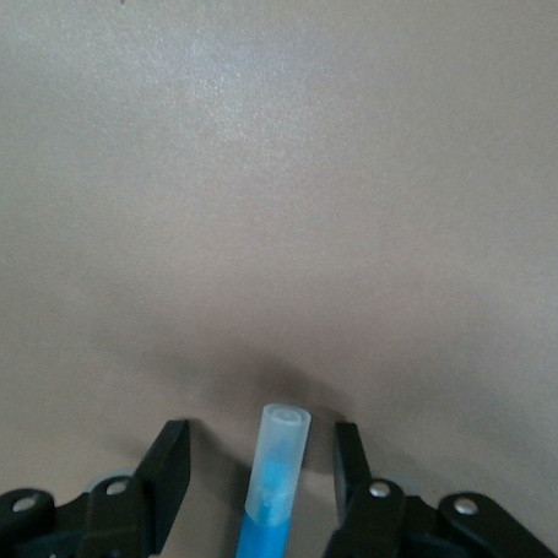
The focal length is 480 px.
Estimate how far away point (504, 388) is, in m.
0.153
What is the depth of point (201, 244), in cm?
15.4
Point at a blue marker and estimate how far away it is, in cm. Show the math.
Position in the image: (272, 483)
Opposite edges: (249, 484), (296, 493)
Size in pixels = sqrt((296 - 249)^2 + (493 - 484)^2) = 48 px
True size ≈ 1.5 cm
Depth = focal length * true size / size in pixels = 480 * 1.5 / 48 = 15.0 cm
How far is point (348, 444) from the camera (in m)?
0.139
